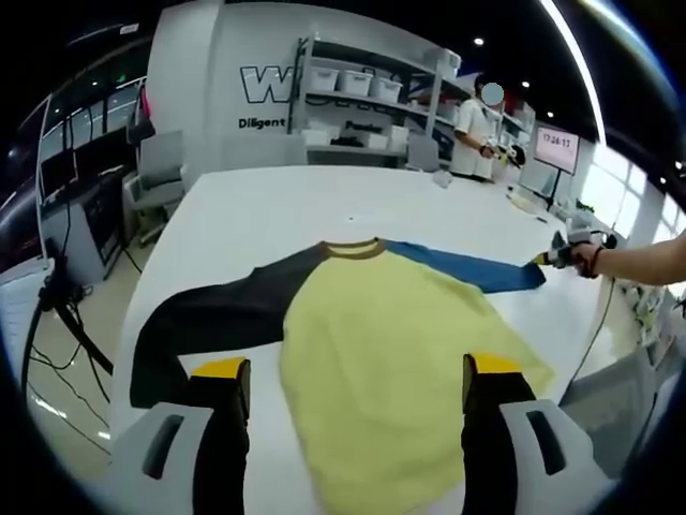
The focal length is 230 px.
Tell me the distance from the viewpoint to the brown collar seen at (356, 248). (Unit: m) 0.45
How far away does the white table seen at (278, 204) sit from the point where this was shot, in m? 0.60
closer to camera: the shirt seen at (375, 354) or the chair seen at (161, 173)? shirt
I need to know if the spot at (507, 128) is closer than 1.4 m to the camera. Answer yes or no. no
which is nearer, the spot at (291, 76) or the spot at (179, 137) spot at (179, 137)
